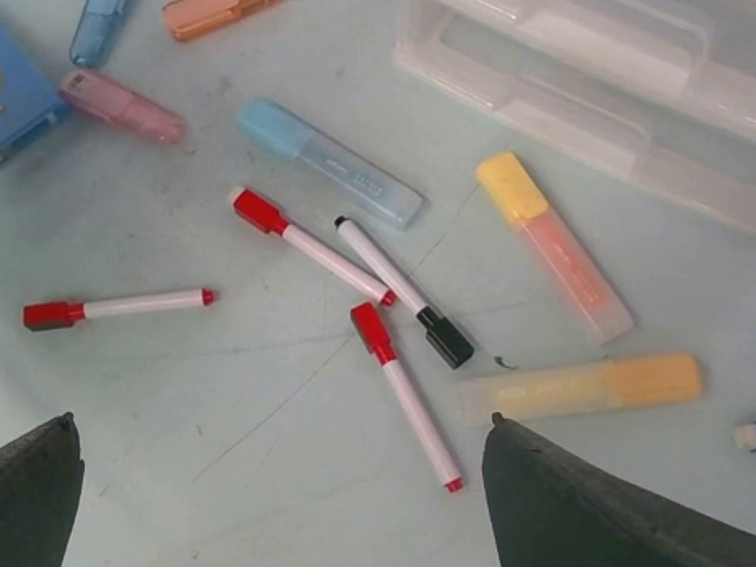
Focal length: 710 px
Turn the photo upside down with a half-turn. Is the red-capped marker seen at (365, 315) then to the left or right of the red marker seen at (59, 315)?
A: left B: right
Answer: A: left
If the gripper swept sideways toward the red-capped marker seen at (365, 315), which of its sides, right or left, would the gripper reach last, as seen from the camera?
A: right B: left
Answer: A: right
After the wrist spins the camera 360 degrees about its viewing axis, where does the red marker seen at (59, 315) appear, left or right?
A: right B: left
Answer: B: left
